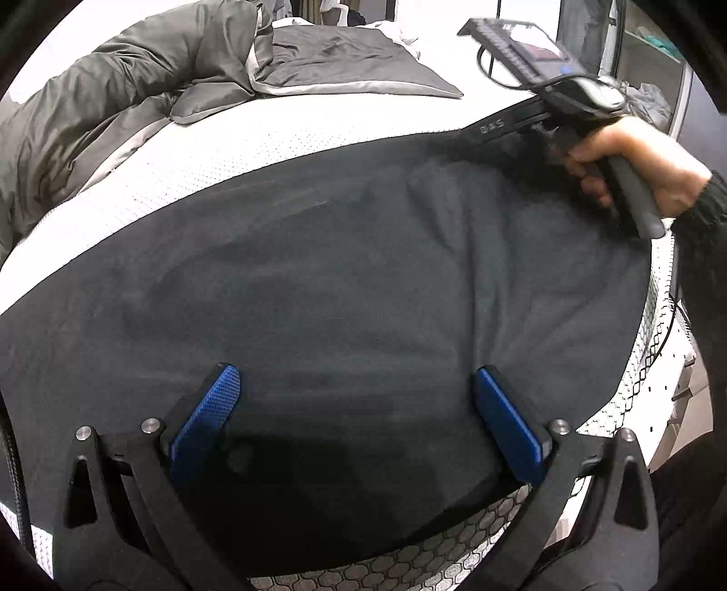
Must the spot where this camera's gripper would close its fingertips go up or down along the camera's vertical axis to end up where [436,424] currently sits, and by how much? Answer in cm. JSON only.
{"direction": "down", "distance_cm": 2.3}

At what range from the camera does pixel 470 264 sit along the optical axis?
0.154 metres

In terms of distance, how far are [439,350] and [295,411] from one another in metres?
0.071

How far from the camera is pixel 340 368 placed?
12.3 cm

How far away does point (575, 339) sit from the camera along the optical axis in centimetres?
12.1

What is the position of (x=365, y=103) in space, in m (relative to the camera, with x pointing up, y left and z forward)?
(0.328, -0.017, 0.432)

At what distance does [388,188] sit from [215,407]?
0.566 feet

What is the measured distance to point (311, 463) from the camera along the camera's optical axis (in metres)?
0.097

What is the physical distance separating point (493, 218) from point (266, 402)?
0.586 feet

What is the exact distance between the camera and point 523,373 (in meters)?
0.115

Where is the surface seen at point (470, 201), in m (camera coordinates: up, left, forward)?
(0.061, -0.083, 0.185)

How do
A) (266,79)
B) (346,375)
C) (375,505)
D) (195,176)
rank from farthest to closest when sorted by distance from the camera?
(266,79)
(195,176)
(346,375)
(375,505)

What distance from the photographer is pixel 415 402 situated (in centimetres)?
11.2

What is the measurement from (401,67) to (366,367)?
693mm

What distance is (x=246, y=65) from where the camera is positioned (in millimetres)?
527

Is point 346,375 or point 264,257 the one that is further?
point 264,257

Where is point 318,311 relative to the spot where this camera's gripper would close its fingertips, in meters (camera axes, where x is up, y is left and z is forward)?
(0.022, 0.018, 0.009)

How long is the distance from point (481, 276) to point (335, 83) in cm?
53.7

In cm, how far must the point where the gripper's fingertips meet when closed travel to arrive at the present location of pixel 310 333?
2.5

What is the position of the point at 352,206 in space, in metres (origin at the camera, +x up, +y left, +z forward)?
(0.053, 0.002, 0.183)

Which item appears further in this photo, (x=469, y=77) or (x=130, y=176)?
(x=469, y=77)

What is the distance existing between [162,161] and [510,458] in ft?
1.766

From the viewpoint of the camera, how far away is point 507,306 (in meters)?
0.138

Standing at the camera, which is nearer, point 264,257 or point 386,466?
point 386,466

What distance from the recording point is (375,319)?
13.7 centimetres

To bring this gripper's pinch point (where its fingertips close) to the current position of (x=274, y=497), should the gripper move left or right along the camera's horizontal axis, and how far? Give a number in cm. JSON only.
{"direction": "left", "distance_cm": 3.2}

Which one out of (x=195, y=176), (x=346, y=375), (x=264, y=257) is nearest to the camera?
(x=346, y=375)
